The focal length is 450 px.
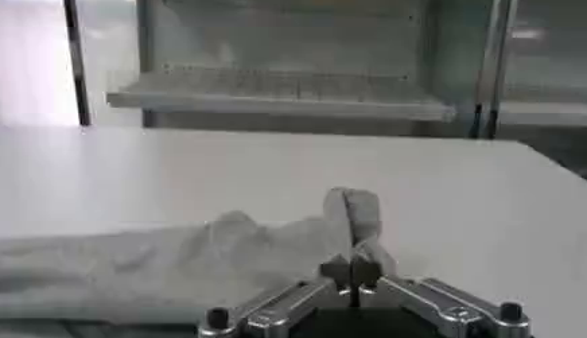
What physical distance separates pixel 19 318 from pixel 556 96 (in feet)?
5.13

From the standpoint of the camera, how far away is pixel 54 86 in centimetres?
180.2

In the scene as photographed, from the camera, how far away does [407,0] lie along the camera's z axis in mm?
1446

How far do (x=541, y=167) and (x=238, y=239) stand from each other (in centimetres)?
42.9

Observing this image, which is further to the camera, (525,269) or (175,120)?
(175,120)

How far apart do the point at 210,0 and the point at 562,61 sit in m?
1.23

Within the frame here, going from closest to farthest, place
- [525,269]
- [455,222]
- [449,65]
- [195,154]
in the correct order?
1. [525,269]
2. [455,222]
3. [195,154]
4. [449,65]

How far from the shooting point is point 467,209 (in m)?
0.42

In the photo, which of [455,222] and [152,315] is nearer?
[152,315]

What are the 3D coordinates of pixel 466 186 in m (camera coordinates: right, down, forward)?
(0.192, 0.019, 0.476)

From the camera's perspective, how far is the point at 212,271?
0.28m

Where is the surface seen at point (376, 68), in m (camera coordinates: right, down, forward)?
(0.288, -0.347, 1.522)

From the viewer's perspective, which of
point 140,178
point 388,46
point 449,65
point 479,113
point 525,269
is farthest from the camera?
point 388,46

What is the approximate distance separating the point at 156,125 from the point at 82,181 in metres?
1.14

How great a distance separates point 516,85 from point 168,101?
45.63 inches

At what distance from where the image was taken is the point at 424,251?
340 millimetres

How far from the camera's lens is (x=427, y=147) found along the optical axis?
1.999ft

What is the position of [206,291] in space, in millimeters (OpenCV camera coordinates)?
(-49, 70, 258)

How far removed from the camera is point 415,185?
0.47 metres

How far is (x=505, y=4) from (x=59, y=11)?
1529mm

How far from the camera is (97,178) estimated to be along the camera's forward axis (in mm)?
467

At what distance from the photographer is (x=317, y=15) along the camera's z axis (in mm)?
1470

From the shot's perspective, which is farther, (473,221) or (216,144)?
(216,144)
